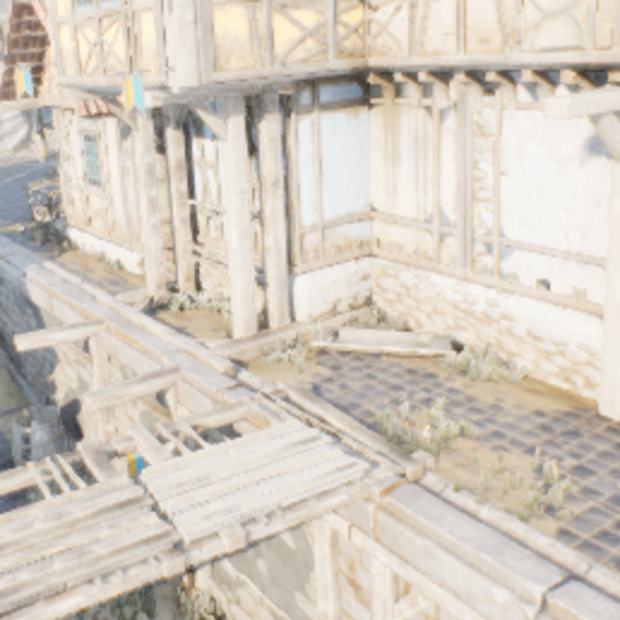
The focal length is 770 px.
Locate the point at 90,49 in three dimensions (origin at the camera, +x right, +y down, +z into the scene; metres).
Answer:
(-3.25, -3.87, 10.65)

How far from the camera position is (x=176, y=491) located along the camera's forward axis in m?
7.66

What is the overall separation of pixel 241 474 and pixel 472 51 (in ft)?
18.8

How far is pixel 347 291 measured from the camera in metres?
12.3

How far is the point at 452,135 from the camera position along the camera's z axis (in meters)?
10.8

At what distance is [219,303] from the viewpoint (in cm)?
1287

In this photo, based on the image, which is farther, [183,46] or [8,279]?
[8,279]

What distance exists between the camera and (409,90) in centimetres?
1103

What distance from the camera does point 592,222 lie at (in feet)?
31.7

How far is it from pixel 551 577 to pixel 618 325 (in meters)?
3.44

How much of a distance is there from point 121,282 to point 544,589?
10.3 m

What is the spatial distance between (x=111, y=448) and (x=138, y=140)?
19.2 feet

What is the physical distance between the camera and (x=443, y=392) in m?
9.42

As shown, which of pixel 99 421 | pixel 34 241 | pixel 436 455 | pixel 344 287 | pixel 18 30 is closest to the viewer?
pixel 436 455

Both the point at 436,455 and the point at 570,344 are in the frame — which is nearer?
the point at 436,455

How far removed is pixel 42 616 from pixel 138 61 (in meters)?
6.65

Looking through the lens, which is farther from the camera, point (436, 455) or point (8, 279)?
point (8, 279)

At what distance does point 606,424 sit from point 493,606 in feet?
10.9

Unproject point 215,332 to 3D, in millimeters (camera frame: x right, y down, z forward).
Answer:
(-1569, 320, 12311)

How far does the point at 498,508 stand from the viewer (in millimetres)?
7990

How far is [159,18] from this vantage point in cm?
893

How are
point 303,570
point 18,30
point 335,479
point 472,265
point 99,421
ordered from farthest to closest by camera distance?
point 18,30 > point 99,421 > point 472,265 > point 303,570 > point 335,479

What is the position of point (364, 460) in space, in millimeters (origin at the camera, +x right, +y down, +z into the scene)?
(499, 1522, 8505)
